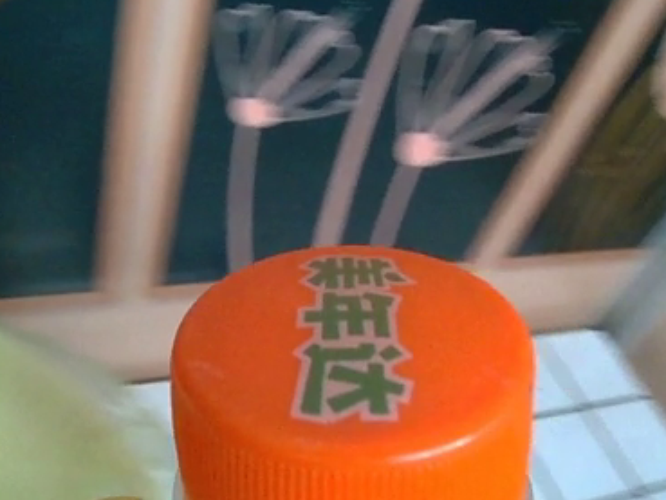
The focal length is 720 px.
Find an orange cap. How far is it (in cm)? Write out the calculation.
Location: (354, 381)
Opposite edges: (175, 435), (529, 435)
Size in the image = 529 - 175 = 354 px
Physical size: about 3.5 cm
Distance = focal length * physical size / size in the image = 720 * 3.5 / 354 = 7.1 cm
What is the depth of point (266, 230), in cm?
55.9
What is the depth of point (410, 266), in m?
0.088
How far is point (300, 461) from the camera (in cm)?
6.1
